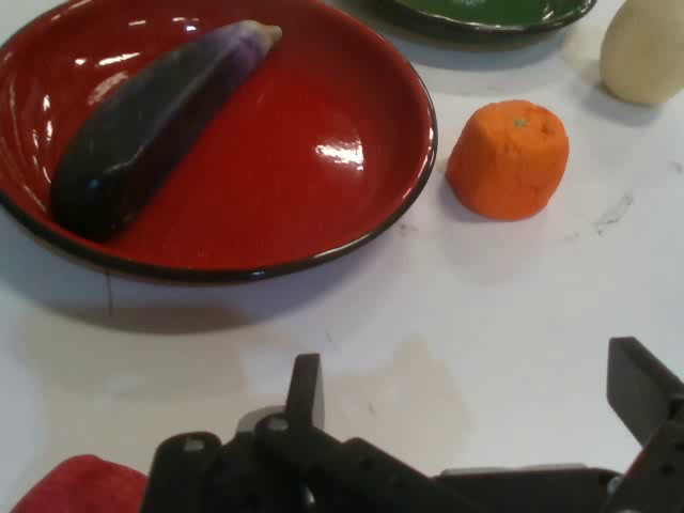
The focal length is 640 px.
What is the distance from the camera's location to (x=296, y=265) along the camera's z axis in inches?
11.52

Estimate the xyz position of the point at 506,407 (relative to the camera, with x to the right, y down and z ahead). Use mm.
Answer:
(76, 71, 301)

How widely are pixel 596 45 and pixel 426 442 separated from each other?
1.225ft

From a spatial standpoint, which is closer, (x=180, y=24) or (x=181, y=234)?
(x=181, y=234)

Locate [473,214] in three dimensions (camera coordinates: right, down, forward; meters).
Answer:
(0.076, -0.024, 0.377)

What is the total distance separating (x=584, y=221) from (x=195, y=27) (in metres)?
0.278

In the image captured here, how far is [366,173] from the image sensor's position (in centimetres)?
37.9

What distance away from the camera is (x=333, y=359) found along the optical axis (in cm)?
30.4

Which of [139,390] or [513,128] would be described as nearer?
[139,390]

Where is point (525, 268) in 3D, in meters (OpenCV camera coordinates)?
(0.100, 0.007, 0.357)

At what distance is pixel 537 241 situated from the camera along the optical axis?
37.1 centimetres

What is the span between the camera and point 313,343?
0.308m

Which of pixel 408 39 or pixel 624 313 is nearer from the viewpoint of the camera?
pixel 624 313

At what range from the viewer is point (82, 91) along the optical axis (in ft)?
1.271

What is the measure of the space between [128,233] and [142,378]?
81 millimetres

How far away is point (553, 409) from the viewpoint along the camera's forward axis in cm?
30.4

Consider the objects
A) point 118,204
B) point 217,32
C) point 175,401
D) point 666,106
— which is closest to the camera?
point 175,401

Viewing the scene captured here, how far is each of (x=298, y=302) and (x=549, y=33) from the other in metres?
0.333

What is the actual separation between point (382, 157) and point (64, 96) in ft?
0.619

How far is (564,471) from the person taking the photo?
108 mm

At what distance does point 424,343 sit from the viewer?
317 millimetres

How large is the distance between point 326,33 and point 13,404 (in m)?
0.290

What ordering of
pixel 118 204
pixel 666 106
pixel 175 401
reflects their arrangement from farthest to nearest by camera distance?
pixel 666 106
pixel 118 204
pixel 175 401
